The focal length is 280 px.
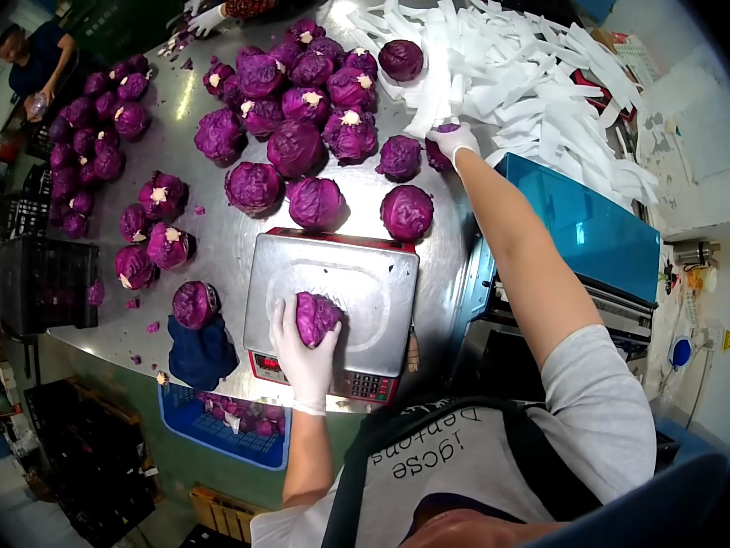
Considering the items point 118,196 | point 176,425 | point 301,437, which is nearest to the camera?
point 301,437

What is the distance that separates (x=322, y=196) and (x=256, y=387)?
1.499 feet

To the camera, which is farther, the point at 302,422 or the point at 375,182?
the point at 375,182

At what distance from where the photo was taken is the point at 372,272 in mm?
477

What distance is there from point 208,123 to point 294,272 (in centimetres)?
40.6

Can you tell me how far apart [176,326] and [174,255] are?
18.9 centimetres

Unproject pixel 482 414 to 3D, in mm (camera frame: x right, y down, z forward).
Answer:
(129, 149, 254)

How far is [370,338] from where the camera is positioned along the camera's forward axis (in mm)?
471

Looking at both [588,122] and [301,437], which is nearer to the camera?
[301,437]

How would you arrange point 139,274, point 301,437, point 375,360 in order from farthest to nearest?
point 139,274, point 375,360, point 301,437

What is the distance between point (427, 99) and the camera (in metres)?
0.544

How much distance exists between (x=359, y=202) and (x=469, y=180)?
0.881 ft

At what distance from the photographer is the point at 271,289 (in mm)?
487

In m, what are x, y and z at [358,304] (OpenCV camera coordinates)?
(-0.010, 0.052, 0.475)

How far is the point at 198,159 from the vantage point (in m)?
0.602

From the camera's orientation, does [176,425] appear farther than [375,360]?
Yes

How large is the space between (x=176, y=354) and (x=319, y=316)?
465 mm

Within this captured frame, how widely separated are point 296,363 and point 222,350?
30.5 centimetres

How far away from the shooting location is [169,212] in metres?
0.540

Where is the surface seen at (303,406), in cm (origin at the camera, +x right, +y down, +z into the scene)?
(-8.6, 19.1, 36.6)

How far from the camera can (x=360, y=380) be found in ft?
1.672

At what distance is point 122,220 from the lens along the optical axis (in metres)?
0.505

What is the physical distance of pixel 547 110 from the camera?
0.489m
